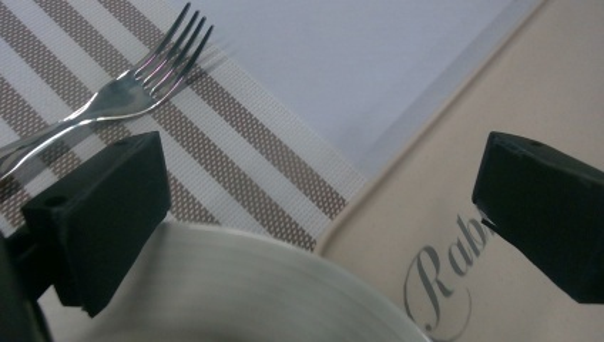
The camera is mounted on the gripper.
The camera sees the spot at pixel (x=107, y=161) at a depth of 2.7 inches.
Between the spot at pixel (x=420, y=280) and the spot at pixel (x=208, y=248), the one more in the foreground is the spot at pixel (x=208, y=248).
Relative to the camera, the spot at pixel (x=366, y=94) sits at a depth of 6.2 inches.
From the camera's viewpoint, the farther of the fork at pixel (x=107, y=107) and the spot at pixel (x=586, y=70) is the spot at pixel (x=586, y=70).
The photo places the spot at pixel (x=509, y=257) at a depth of 5.4 inches.
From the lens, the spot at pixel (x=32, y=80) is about 5.5 inches away.
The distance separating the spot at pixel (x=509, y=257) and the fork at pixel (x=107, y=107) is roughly 7.6 inches.
